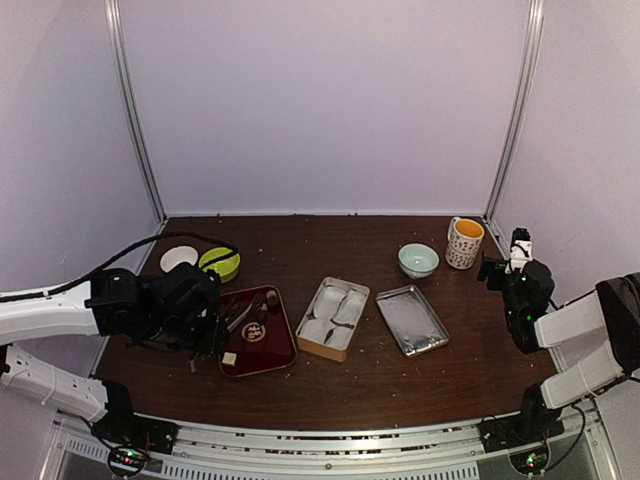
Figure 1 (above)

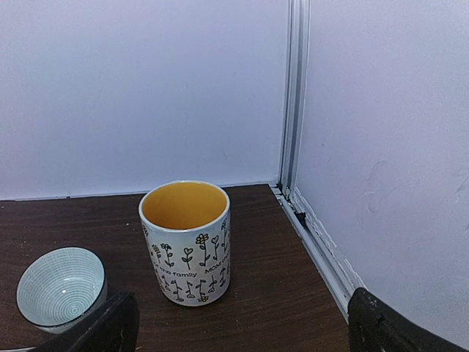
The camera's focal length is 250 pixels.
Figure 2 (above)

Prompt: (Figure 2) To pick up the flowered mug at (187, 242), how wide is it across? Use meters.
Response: Approximately 0.081 metres

